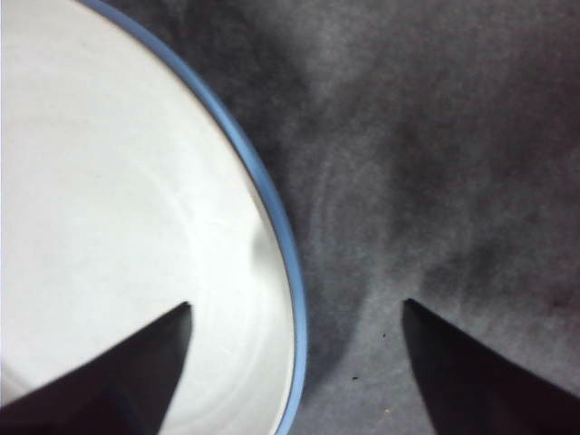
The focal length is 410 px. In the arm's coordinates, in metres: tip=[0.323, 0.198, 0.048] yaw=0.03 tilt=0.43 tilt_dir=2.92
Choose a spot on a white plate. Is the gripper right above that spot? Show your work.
White plate: pixel (117, 208)
Spot straight below the gripper: (304, 310)
Gap right in the picture ≈ -0.076 m
Gap up in the picture ≈ 0.023 m
Picture right, in the arm's axes = (cos(yaw), sin(yaw)) = (cos(0.03), sin(0.03)) = (1.000, 0.030)
Picture up, in the arm's axes = (-sin(yaw), cos(yaw)) = (-0.030, 1.000)
Move = gap right × picture right + gap up × picture up = -0.076 × (1.000, 0.030) + 0.023 × (-0.030, 1.000) = (-0.077, 0.021) m
Goal = tip + move = (0.323, 0.198) + (-0.077, 0.021) = (0.246, 0.219) m
Length of the move = √((-0.077)² + 0.021²) = 0.080 m
Lined up (within 0.02 m)? 0.080 ≥ 0.02, so no
